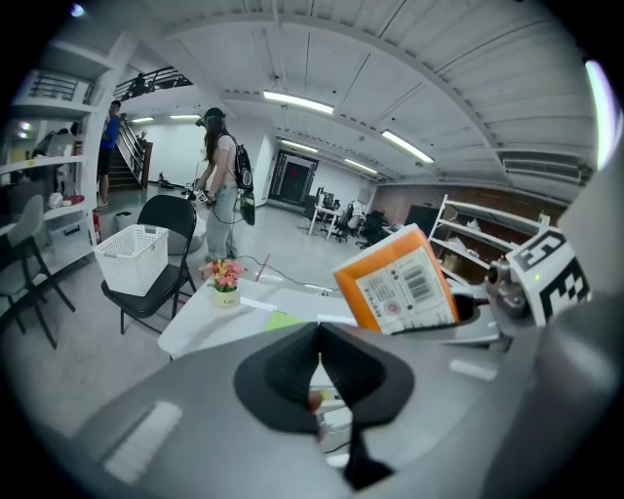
How far is the point at (x=262, y=213) from the point at (x=334, y=116), in feet? Just the number. 10.9
Range to the point at (x=277, y=154), in feet? Just the number. 17.3
Compute the depth of the point at (x=352, y=165) in camera coordinates. Answer in feet. Just the number. 16.4
What distance is the point at (x=252, y=133) from the camera at, in feet? Just the number. 11.0
The point at (x=379, y=180) is how far from the camera, in feet? Just the number. 18.5
closest to cam between the point at (x=262, y=213) and the point at (x=334, y=116)? point at (x=334, y=116)
What's the depth to the point at (x=337, y=290), in feet? Just the number. 5.7
